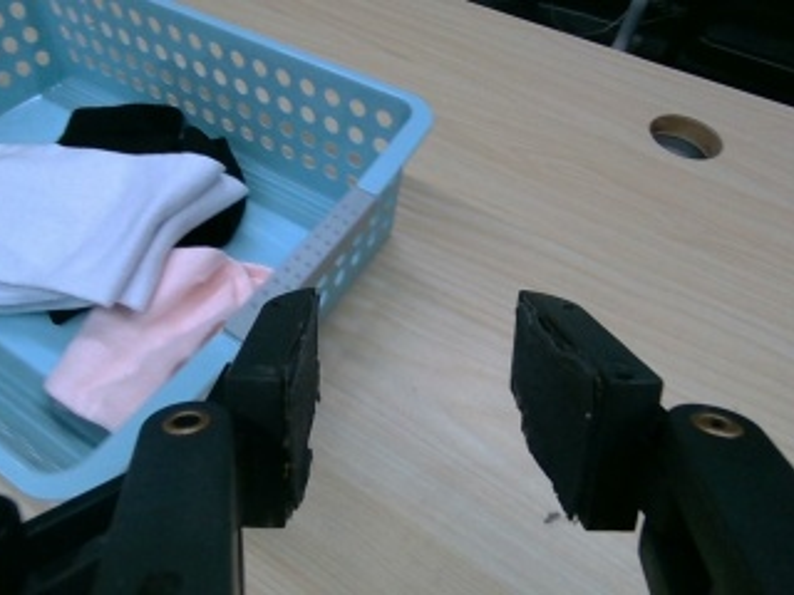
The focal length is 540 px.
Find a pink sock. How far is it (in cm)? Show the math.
Location: (127, 353)
Edges: (67, 406), (223, 254)
Size in pixels = √((223 - 67)² + (406 - 254)²) = 218 px
Actual size ≈ 9.3 cm
Distance from the camera = focal length × actual size / size in pixels = 540 × 9.3 / 218 = 23.0 cm
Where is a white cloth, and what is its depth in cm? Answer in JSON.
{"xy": [38, 226], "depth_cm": 25.8}
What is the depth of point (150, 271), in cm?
24.1
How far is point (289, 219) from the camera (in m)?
0.31
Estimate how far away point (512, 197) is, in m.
0.33
